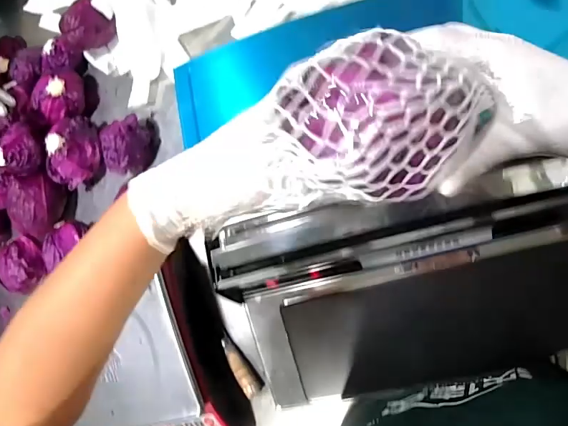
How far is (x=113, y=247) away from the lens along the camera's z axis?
245mm

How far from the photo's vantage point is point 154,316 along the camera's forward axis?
56.3 cm

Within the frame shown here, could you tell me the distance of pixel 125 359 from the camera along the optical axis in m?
0.572

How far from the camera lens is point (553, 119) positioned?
0.200 meters

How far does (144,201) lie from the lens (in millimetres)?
246

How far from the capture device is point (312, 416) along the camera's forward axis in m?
0.638

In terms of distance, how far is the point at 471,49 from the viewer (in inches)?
8.82

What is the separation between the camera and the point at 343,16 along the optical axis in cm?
46.8

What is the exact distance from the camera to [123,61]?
72.1 cm
